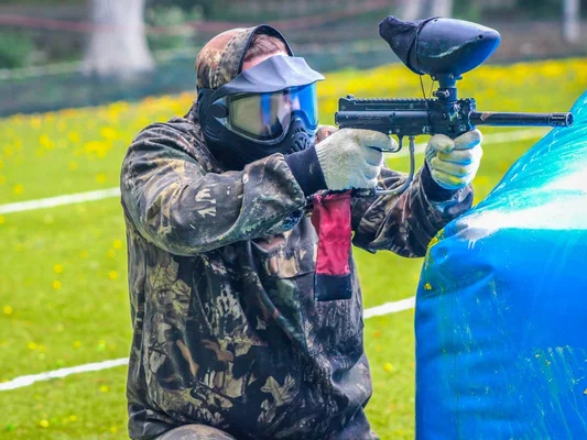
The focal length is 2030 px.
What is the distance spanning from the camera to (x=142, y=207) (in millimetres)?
5739

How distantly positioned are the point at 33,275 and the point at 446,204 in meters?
8.65

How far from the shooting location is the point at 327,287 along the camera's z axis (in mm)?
5941

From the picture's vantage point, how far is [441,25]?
18.1 feet

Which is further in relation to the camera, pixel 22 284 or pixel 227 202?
pixel 22 284

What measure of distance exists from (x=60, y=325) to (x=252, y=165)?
7.24 meters

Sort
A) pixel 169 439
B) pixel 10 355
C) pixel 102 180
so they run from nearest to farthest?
pixel 169 439
pixel 10 355
pixel 102 180

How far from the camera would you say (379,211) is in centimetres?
673

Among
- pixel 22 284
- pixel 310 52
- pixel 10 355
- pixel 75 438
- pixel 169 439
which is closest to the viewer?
pixel 169 439

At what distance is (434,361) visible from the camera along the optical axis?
546 cm

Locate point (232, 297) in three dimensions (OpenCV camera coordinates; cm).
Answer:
(-18, 23, 604)

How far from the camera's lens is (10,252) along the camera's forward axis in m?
15.8

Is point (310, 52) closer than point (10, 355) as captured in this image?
No

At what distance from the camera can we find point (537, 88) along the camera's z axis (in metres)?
28.7

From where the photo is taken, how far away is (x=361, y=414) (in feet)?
22.3

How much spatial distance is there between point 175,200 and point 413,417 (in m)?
4.33

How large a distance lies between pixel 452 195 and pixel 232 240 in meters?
0.98

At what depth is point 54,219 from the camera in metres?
17.8

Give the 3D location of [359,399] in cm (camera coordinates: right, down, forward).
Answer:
(21, 58, 652)

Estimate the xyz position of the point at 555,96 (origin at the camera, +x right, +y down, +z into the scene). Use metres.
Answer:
(3.46, -1.64, 26.79)

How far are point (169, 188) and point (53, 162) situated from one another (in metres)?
17.4

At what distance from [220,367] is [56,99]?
974 inches

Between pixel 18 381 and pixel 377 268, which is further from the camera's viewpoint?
pixel 377 268
